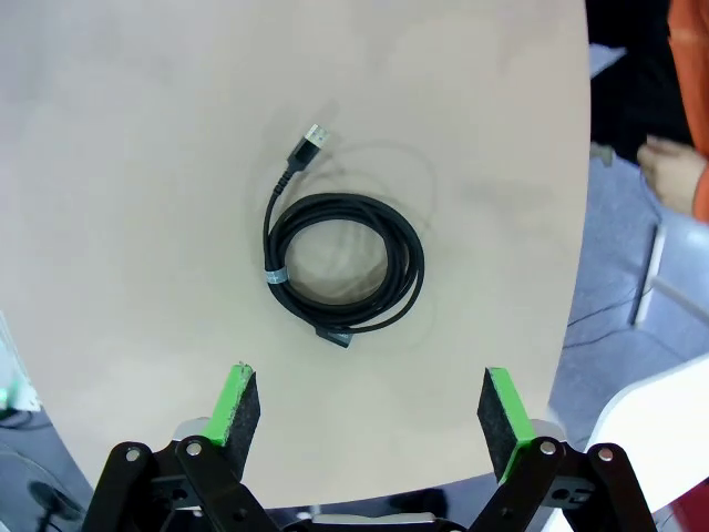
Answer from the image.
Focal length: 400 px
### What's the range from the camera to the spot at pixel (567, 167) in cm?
32.4 cm.

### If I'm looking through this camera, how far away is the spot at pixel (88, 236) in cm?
29.0 cm.

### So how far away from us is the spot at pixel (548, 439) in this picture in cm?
9.2 cm.

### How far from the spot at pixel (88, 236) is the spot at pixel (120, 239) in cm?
3.3 cm.

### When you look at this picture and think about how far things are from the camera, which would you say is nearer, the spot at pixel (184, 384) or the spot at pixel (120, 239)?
The spot at pixel (120, 239).

